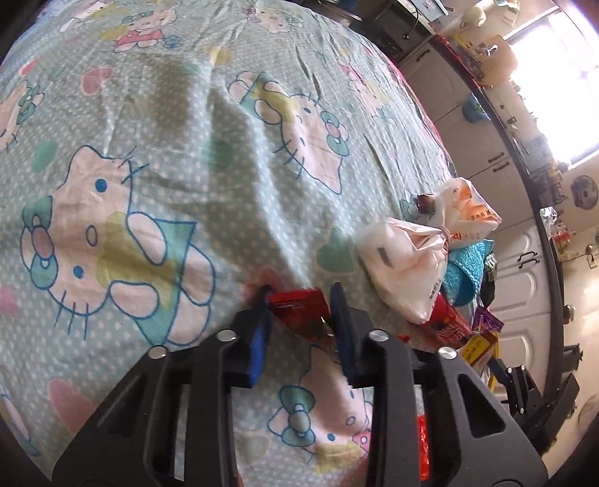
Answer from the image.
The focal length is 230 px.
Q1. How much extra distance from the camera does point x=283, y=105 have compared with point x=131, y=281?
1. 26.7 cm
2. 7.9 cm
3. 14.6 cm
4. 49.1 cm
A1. 2

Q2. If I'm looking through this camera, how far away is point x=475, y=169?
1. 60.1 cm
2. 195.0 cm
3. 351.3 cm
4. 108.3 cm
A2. 4

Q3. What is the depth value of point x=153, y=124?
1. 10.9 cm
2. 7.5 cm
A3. 1

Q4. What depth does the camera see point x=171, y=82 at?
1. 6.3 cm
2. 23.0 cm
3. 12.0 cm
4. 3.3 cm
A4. 3

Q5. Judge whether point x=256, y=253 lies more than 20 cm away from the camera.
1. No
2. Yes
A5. 1

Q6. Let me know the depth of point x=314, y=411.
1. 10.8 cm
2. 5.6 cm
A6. 1

